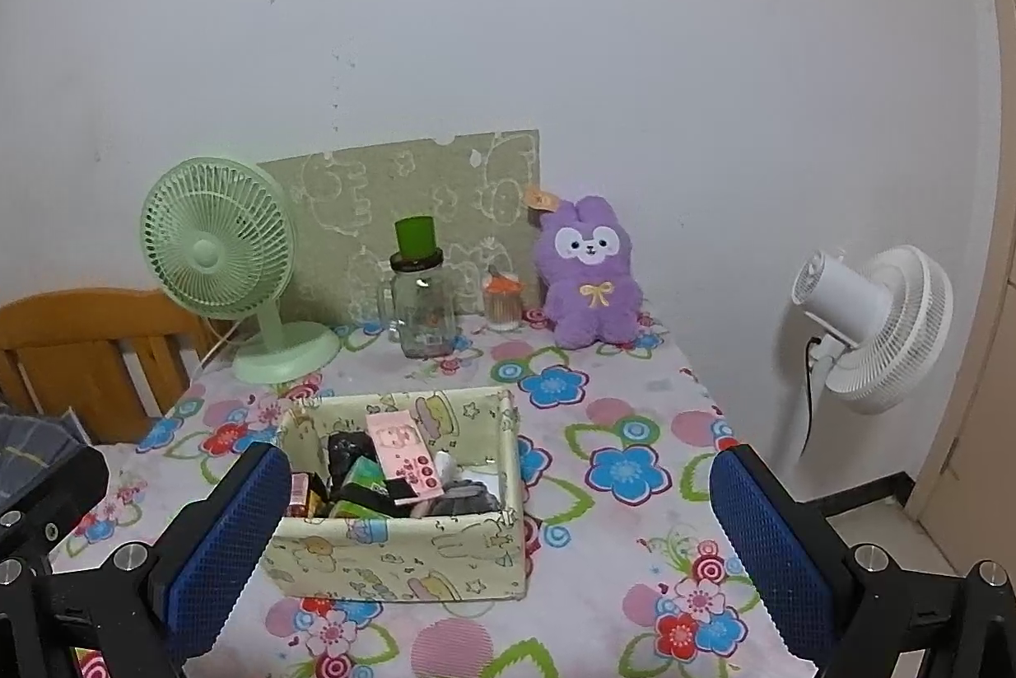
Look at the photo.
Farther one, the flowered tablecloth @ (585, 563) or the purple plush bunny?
The purple plush bunny

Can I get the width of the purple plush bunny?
12.6 cm

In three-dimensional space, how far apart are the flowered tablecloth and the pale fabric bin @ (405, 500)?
14.9 cm

